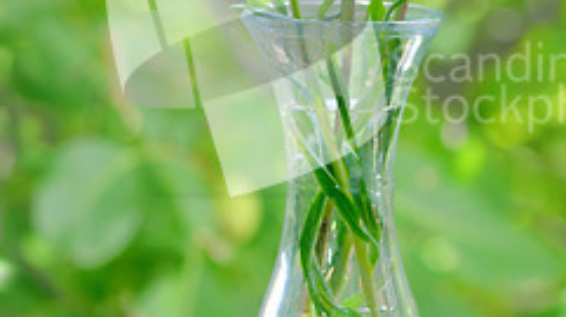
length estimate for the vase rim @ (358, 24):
67 mm
